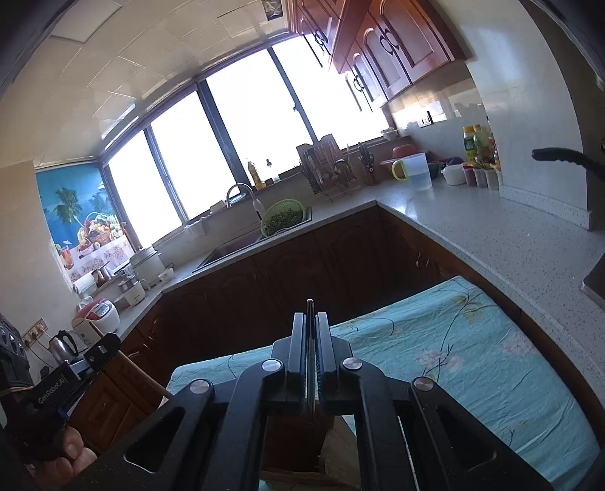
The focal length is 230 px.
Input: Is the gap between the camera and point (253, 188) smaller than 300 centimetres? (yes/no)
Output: yes
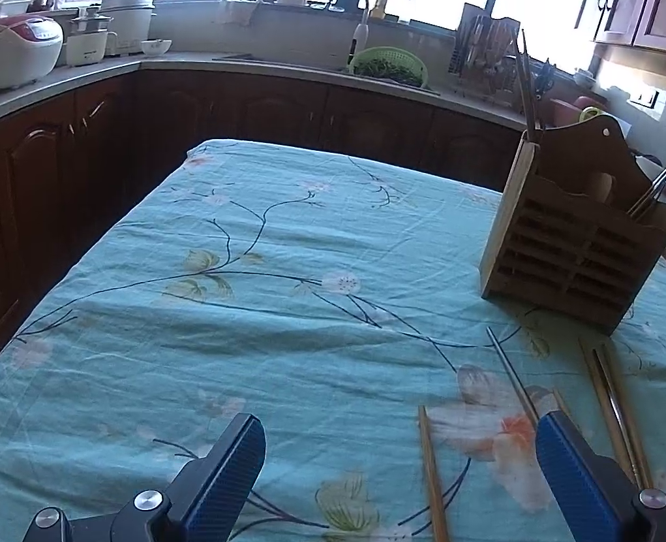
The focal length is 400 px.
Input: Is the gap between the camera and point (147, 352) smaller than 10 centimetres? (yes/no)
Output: no
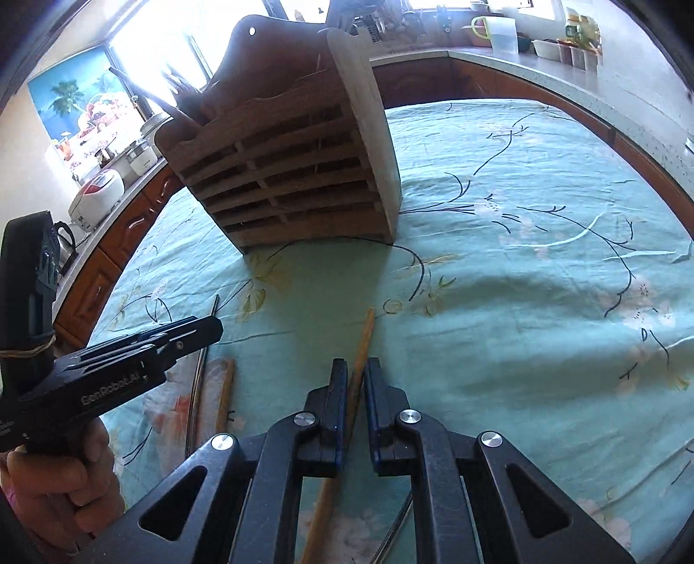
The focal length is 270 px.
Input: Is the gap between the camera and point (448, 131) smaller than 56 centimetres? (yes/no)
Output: yes
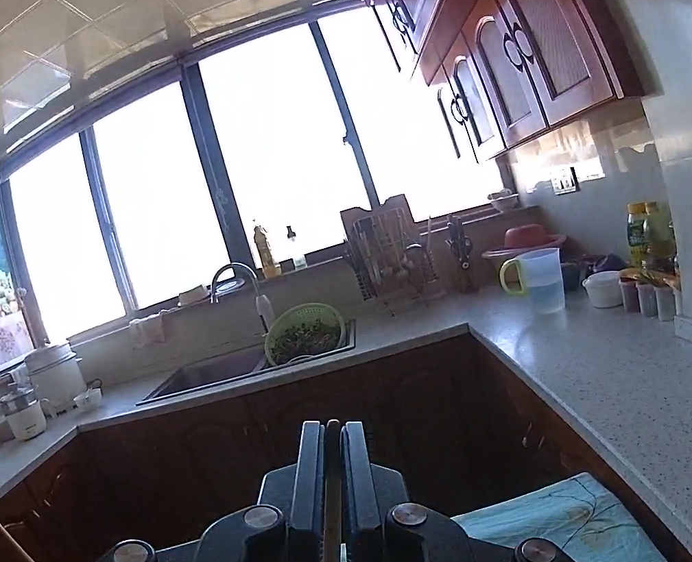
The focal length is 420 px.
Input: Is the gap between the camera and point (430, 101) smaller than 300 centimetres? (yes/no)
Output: yes
